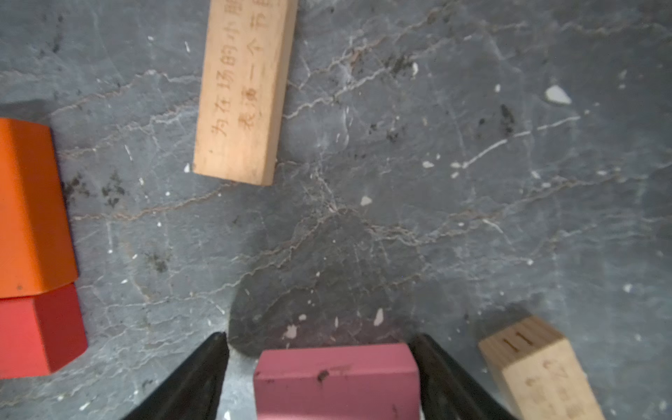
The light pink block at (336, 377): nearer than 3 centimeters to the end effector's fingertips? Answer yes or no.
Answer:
Yes.
